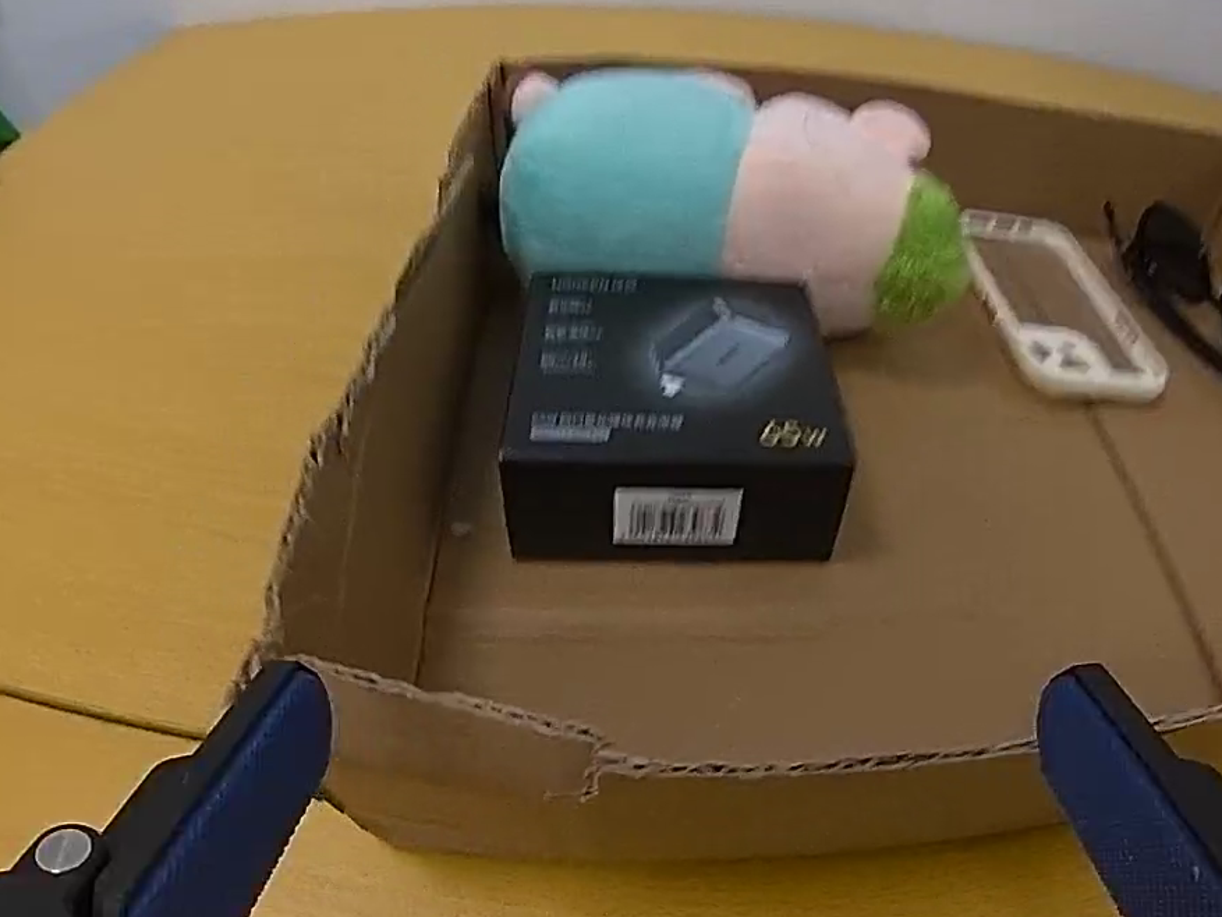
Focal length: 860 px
Do you think the black charger box at x=677, y=415 is too wide for the gripper fingers if they open to 19 centimeters? True or false?
false

To place the plush toy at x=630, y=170 at the black charger box at x=677, y=415, would a person move it down or up in the picture?
down

